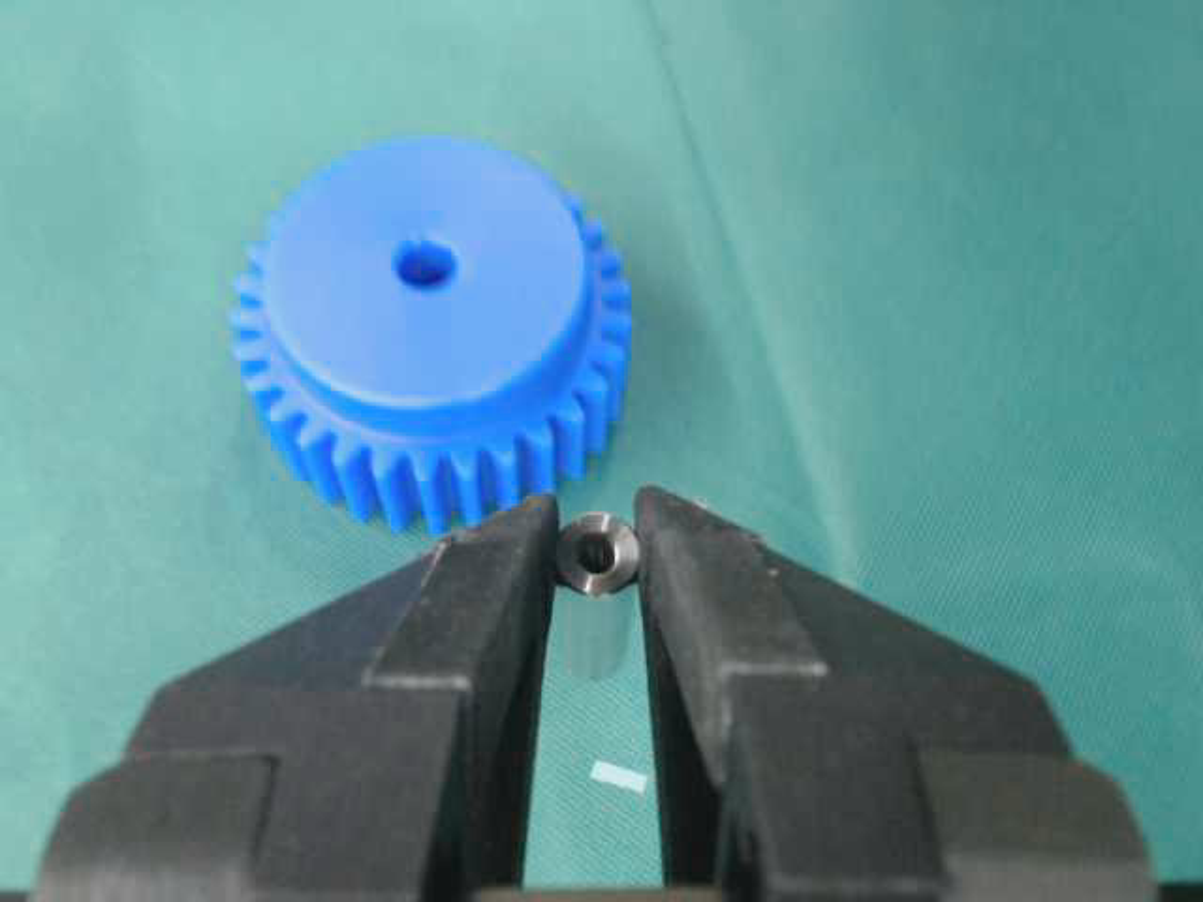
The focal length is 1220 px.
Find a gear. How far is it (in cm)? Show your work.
Location: (433, 314)
Edge pixels: (261, 414), (610, 246)
Apparent span = sqrt((610 - 261)^2 + (414 - 246)^2) = 387 px
True span ≈ 8.3 cm
Depth = focal length * true span / apparent span = 1220 * 8.3 / 387 = 26.2 cm
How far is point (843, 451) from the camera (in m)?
0.282
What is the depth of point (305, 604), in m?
0.264
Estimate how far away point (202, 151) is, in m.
0.310
